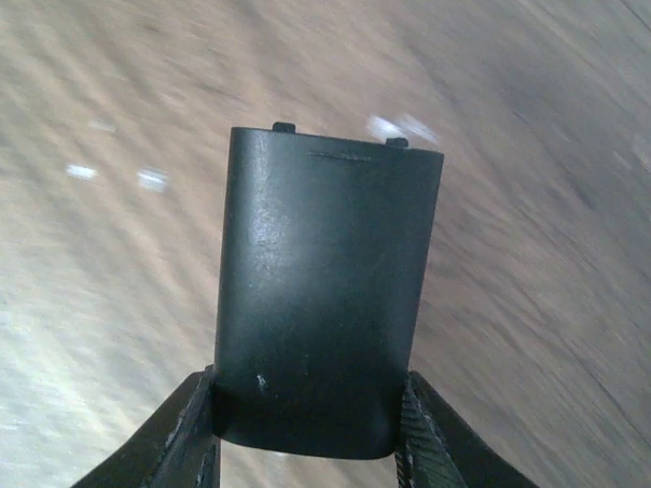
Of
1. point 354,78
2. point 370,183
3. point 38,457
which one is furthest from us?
point 354,78

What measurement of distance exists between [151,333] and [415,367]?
0.289ft

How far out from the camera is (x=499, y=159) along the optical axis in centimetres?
15.9

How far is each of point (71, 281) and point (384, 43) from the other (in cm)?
14.0

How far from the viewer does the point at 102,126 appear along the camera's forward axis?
142mm

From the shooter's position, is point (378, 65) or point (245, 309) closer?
point (245, 309)

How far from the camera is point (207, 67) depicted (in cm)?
15.0

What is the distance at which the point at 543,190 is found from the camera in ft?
0.52

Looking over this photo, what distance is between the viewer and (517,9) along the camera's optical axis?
0.17 m

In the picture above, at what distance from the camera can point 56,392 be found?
128mm

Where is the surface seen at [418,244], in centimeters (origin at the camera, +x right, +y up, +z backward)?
(1.8, 0.0, -8.0)

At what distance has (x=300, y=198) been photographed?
7.5 centimetres

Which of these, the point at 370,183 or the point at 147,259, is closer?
the point at 370,183

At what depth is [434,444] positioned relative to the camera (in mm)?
64

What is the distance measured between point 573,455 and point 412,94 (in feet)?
0.46

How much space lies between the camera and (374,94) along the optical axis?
15.7cm

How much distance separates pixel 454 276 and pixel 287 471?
0.09m

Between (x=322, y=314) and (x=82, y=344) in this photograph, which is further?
(x=82, y=344)

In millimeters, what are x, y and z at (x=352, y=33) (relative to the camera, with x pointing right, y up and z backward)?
(10, 80, -159)

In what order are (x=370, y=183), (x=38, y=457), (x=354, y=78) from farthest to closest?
(x=354, y=78)
(x=38, y=457)
(x=370, y=183)

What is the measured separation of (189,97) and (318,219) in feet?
0.32

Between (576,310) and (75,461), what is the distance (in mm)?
175

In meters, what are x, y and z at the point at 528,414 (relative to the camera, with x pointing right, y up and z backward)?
(0.070, -0.059, -0.145)
